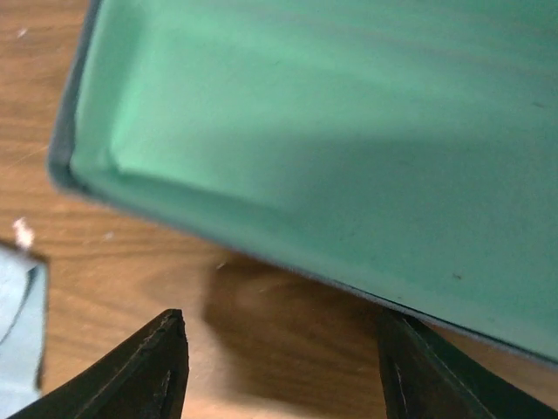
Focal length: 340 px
Question: What distance separates the spot at 228,20 from the camera? Measure in centimeters. Digits only.
Answer: 10.1

Question: From the camera, how far is the spot at 142,67? Measure in centimeters. Digits only.
Answer: 10.6

Question: Say whether the spot at 402,124 sits closer to the lens than the spot at 40,192 does.
Answer: Yep

Question: Give me the range from the camera to the spot at 237,351. Measure in centimeters. Digits only.
Answer: 10.4

Question: Give the 3D distance separating the spot at 238,179 and the spot at 237,351. Measure in centimeters. Digits only.
Answer: 5.2

